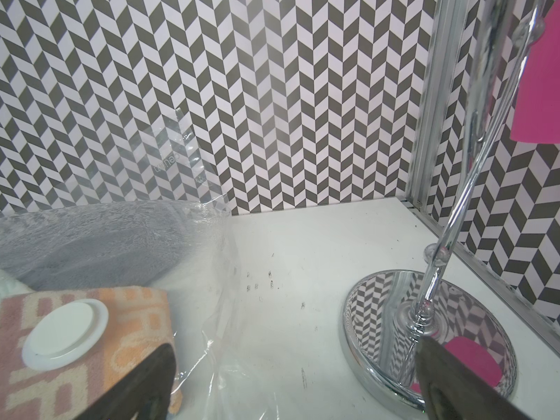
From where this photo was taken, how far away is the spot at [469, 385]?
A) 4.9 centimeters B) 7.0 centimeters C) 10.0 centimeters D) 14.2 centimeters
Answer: B
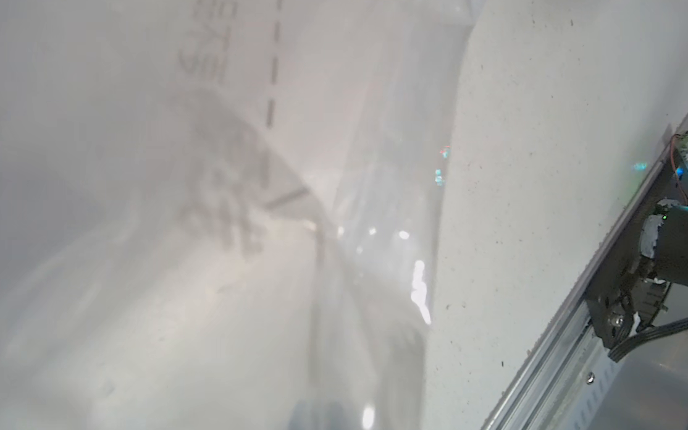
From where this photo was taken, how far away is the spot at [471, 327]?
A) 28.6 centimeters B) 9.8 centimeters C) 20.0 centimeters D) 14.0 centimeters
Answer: A
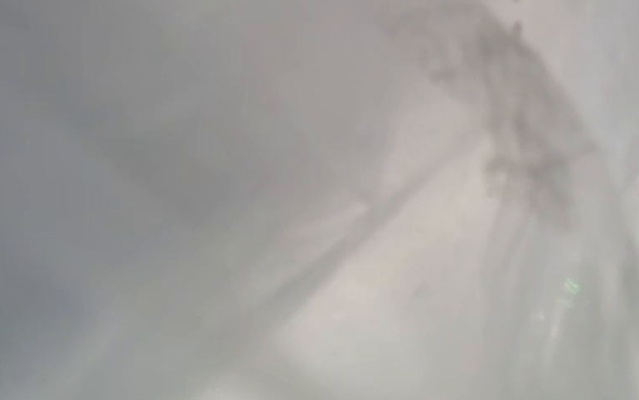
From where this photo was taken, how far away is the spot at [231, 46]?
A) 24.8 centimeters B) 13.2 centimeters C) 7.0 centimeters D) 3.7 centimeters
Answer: B
